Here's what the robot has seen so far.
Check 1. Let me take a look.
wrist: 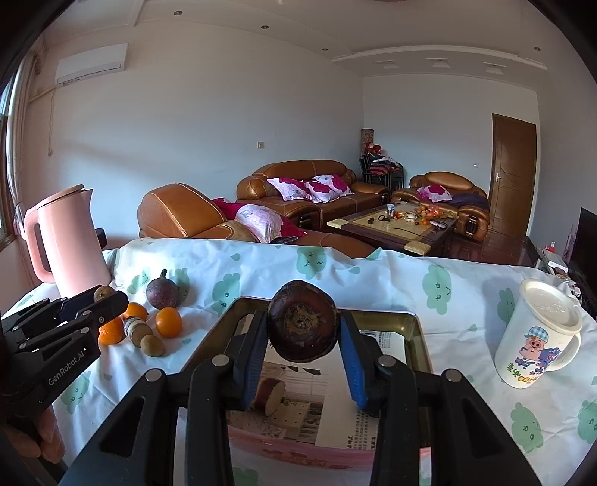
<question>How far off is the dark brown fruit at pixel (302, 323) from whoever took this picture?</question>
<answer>11 cm</answer>
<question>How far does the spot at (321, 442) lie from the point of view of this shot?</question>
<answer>14 cm</answer>
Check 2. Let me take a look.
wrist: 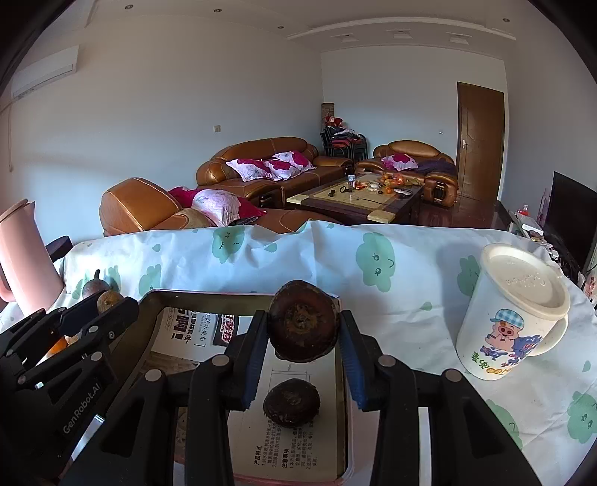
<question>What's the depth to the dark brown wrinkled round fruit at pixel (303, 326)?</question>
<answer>11 cm</answer>
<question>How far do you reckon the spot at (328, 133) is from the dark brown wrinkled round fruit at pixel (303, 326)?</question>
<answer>424 cm</answer>
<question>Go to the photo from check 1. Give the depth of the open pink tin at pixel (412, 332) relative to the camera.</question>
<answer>22 cm</answer>
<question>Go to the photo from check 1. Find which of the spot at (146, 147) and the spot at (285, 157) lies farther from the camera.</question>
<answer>the spot at (285, 157)</answer>
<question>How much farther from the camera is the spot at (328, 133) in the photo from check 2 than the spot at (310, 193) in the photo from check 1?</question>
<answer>114 cm</answer>
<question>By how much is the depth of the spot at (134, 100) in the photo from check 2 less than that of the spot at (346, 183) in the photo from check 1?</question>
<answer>193 cm</answer>
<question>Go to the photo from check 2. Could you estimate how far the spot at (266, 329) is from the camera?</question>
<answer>11 cm</answer>
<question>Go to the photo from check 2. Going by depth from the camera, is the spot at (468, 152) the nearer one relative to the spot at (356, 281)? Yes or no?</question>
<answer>no</answer>
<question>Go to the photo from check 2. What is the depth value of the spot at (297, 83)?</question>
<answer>316 cm</answer>
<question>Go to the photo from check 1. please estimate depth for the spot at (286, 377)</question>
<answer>20 cm</answer>
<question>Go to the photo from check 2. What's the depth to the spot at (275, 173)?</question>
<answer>243 cm</answer>
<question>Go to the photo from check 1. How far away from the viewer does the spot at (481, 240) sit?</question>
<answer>242 cm</answer>
